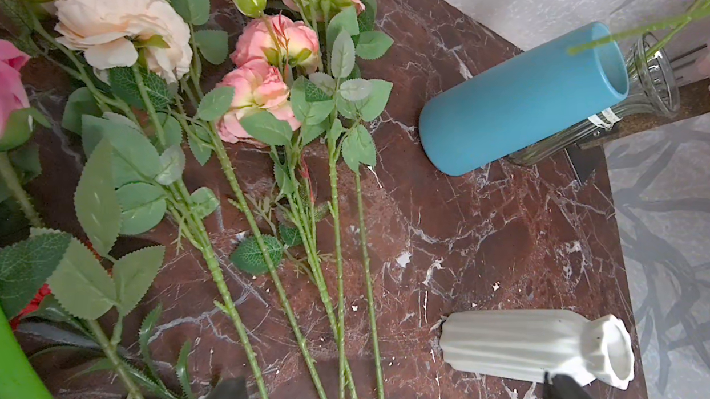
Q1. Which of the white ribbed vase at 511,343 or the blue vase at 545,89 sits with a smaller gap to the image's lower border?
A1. The white ribbed vase.

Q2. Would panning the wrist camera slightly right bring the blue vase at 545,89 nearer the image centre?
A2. Yes.

